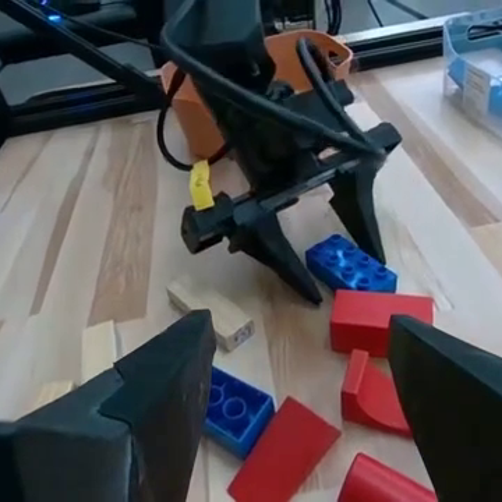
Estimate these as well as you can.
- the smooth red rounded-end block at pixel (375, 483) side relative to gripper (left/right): right
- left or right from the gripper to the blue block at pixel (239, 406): left
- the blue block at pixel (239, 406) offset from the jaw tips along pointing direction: 12 cm
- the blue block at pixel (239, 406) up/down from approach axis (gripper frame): down 11 cm
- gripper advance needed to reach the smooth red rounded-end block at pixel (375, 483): 6 cm
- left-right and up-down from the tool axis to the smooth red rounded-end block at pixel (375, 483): right 4 cm; down 12 cm
